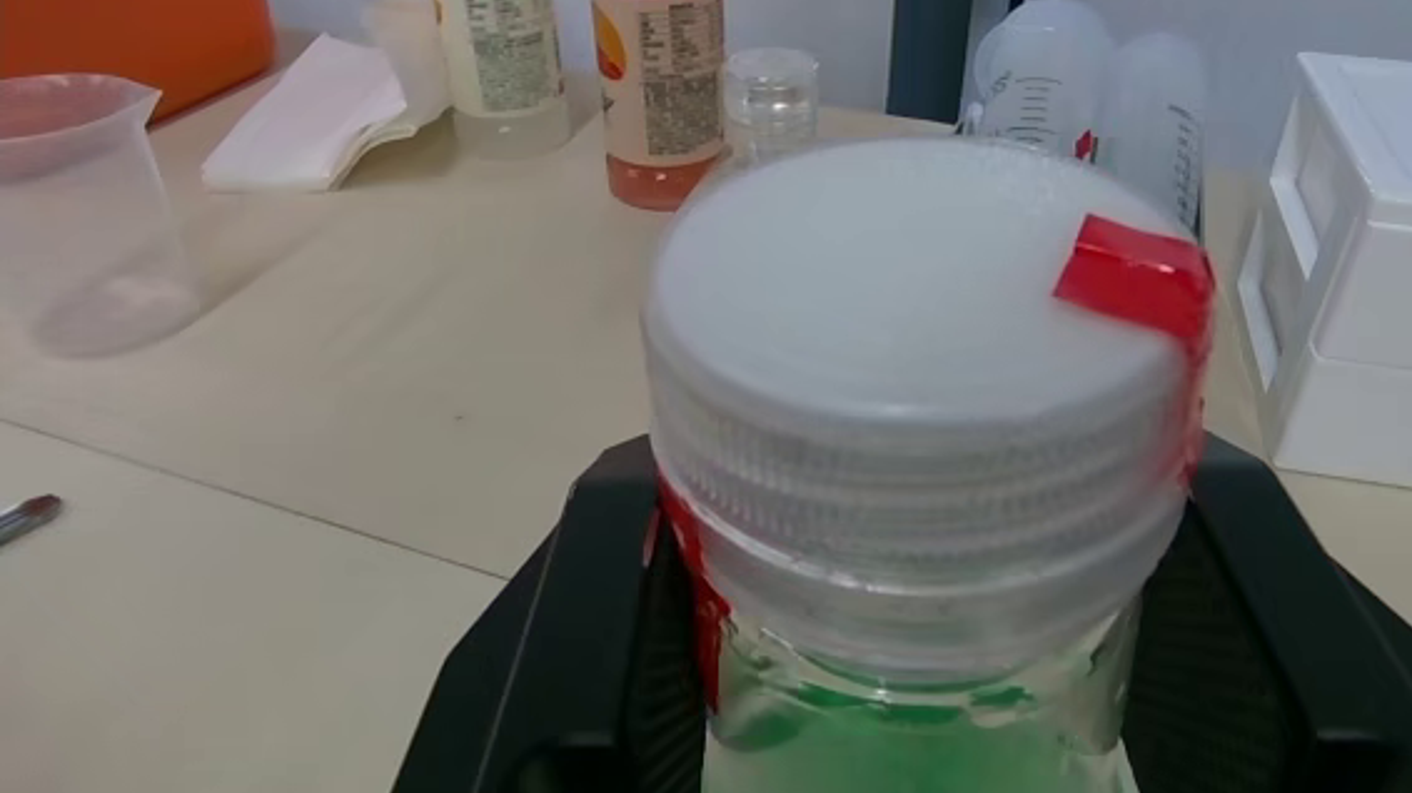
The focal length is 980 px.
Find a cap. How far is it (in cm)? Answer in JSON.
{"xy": [929, 375], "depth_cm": 5.6}
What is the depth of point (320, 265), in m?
0.446
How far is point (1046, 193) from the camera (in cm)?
7.4
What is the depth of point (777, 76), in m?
0.329
